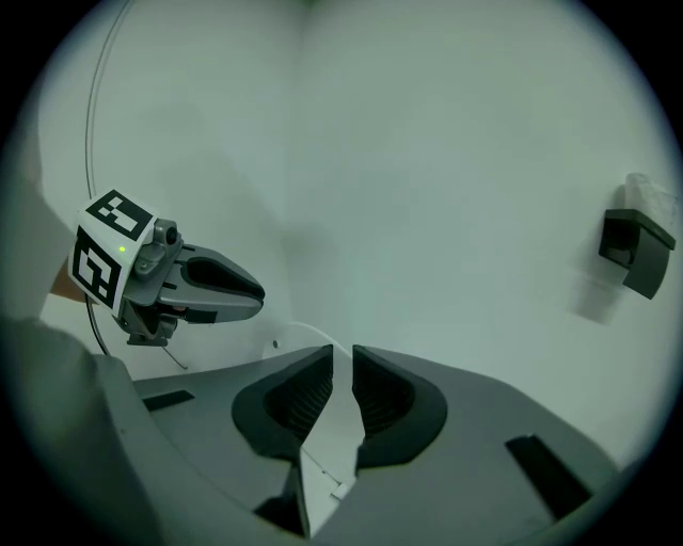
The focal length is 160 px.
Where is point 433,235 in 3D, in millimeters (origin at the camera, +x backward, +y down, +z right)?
(-353, -82, 220)

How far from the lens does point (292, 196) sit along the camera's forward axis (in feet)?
2.091

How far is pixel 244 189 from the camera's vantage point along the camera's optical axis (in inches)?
20.27

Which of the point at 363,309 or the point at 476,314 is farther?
the point at 363,309

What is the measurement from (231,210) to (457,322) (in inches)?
31.42

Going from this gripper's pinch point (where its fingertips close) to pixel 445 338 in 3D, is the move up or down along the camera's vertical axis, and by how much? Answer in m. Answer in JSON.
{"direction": "down", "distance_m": 0.139}

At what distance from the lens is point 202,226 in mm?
434

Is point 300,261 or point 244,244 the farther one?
point 300,261

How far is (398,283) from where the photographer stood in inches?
17.47

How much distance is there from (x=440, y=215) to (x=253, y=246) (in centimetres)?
64.8

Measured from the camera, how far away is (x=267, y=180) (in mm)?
574

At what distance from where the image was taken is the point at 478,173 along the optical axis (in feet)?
0.830

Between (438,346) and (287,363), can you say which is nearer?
(287,363)

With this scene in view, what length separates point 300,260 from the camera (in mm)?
708

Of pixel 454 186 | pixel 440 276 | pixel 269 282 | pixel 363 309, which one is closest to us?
pixel 454 186

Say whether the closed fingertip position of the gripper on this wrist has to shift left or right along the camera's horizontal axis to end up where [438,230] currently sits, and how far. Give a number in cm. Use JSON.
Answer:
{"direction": "right", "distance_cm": 23.4}

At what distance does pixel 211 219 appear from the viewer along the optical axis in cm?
45.4

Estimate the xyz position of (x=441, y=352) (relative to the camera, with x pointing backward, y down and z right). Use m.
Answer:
(-0.397, 0.243, 0.288)

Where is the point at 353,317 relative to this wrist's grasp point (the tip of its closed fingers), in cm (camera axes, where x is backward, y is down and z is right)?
(-47.9, 12.6, 5.0)

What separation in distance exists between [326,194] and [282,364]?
1.792 feet

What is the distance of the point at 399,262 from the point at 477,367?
14.90 inches

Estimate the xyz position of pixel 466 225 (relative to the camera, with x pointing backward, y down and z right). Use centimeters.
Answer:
(-30.0, -9.8, 27.7)

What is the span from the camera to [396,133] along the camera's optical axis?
1.095ft

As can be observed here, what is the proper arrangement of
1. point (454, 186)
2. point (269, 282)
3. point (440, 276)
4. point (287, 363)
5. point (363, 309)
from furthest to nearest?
point (269, 282)
point (363, 309)
point (440, 276)
point (454, 186)
point (287, 363)

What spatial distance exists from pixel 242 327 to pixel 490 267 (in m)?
0.889

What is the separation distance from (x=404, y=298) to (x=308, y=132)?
0.681 m

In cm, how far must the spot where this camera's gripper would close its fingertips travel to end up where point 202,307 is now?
11.5
